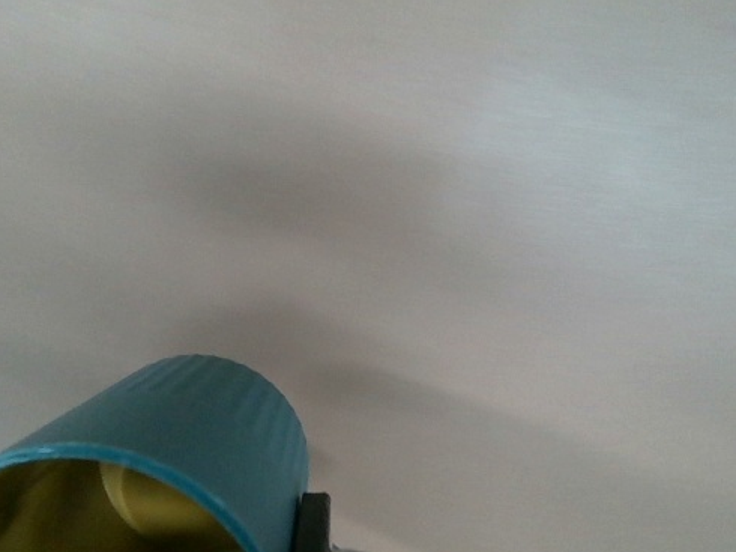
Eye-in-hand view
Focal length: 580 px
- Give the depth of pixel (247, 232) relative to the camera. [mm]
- 252 mm.
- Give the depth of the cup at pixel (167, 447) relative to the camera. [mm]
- 115 mm.
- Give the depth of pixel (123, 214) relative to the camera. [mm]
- 258 mm.
